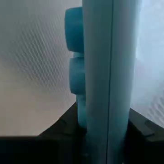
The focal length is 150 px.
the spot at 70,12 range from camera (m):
0.065
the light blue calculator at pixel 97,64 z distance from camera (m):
0.056
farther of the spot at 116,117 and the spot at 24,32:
spot at 24,32
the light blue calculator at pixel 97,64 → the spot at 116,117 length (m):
0.024
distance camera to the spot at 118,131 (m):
0.064
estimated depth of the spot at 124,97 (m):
0.061
